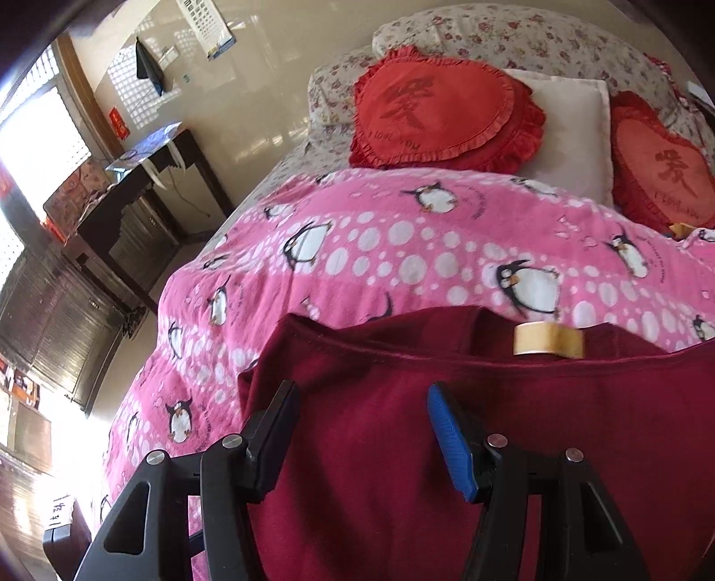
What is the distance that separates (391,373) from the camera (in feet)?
0.491

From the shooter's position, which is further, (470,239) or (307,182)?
(307,182)

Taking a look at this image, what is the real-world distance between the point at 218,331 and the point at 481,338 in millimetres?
240

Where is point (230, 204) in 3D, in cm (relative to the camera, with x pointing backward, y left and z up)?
(-152.4, 82.2, 71.8)

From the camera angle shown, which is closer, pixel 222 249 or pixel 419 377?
pixel 419 377

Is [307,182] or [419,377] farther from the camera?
[307,182]

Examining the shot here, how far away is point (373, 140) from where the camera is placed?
0.479 meters

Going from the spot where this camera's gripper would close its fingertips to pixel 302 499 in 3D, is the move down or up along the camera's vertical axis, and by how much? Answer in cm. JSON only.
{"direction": "down", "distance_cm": 6.8}

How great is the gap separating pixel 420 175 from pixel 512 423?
0.797 ft

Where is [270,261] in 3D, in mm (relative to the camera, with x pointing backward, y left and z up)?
(-261, 88, 56)

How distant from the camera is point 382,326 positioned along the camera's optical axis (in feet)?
0.556

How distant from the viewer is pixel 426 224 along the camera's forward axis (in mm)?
205

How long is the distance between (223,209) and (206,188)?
185 millimetres

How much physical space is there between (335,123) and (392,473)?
80.1 centimetres

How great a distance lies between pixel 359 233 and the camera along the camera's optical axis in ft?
0.716

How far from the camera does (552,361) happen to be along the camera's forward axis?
4.87 inches

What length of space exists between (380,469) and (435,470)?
0.029 m

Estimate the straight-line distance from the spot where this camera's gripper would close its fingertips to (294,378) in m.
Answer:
0.047

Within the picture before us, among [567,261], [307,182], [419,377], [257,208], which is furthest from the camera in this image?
[307,182]

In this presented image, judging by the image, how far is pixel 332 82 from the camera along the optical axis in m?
0.539

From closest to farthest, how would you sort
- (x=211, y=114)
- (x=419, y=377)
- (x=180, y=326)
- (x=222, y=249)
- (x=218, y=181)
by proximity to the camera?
1. (x=419, y=377)
2. (x=180, y=326)
3. (x=222, y=249)
4. (x=211, y=114)
5. (x=218, y=181)

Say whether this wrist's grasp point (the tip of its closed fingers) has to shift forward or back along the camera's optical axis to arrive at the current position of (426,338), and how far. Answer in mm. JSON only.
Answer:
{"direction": "forward", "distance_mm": 31}

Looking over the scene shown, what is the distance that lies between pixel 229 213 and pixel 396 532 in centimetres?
184.1

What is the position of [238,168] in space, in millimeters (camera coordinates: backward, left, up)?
(-1273, 676, 832)

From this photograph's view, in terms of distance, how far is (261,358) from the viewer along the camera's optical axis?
0.516ft

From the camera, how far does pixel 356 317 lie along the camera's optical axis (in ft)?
0.643

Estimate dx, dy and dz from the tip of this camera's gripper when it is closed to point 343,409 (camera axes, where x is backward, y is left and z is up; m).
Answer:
(-0.021, 0.010, -0.016)
